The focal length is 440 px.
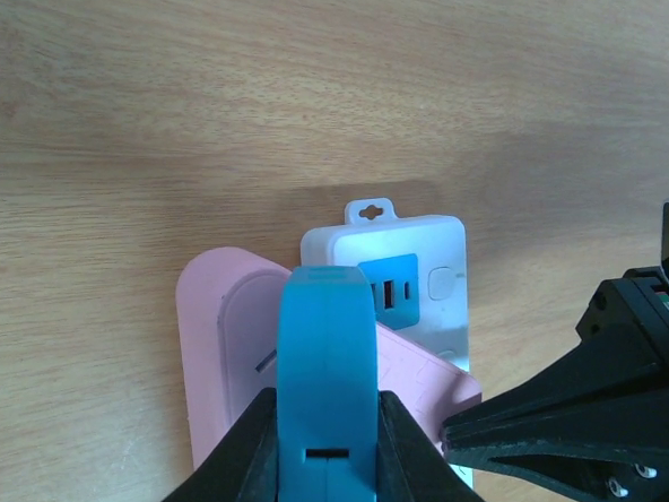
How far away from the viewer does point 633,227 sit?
0.350 m

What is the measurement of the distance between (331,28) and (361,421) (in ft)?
0.606

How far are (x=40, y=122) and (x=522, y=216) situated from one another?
26.0cm

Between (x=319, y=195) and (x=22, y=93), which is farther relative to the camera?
(x=319, y=195)

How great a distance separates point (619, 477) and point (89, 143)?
230 millimetres

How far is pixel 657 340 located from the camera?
15.5cm

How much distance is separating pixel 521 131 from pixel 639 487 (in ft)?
0.651

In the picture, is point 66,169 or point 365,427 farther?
point 66,169

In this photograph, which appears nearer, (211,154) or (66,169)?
(66,169)

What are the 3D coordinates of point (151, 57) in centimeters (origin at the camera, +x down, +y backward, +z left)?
(-7.5, -16.9, 7.0)

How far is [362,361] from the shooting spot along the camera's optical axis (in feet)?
0.264

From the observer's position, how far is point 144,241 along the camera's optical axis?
0.172 m

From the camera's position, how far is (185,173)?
0.585ft

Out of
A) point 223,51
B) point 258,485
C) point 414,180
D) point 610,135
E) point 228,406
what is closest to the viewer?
point 258,485

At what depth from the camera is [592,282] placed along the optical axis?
0.328m

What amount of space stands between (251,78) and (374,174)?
7.5 centimetres

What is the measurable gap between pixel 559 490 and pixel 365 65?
203 mm

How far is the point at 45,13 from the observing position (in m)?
0.151

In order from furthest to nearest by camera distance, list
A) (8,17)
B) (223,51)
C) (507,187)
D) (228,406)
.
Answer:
(507,187)
(223,51)
(8,17)
(228,406)

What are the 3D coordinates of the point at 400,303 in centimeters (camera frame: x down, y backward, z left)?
(2.4, -20.1, -3.0)

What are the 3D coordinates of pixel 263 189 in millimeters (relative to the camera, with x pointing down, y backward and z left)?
(-27, -196, 31)

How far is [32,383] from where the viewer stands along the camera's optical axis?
0.514ft

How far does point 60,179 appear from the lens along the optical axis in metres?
0.157
